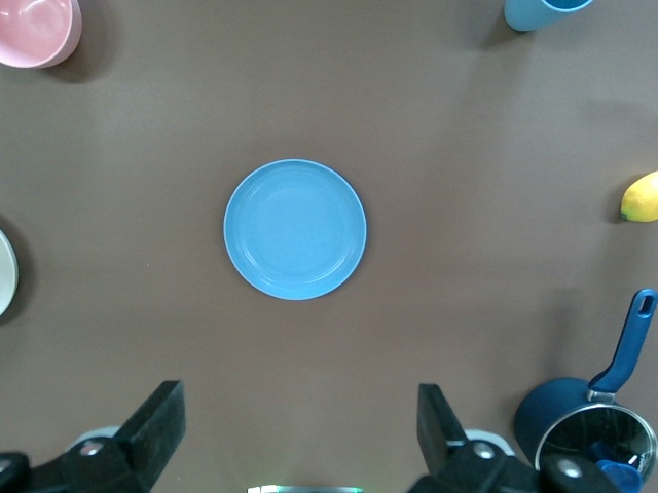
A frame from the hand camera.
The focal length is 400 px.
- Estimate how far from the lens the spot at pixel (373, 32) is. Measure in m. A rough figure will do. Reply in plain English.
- Looks like 0.52 m.
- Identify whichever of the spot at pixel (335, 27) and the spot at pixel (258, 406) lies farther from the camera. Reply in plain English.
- The spot at pixel (258, 406).
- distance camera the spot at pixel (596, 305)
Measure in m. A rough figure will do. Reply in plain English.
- Approximately 0.59 m.
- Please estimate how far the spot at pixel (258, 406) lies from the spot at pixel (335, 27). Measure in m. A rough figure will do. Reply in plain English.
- 0.57 m
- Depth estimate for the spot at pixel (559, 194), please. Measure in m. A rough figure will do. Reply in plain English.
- Around 0.56 m.
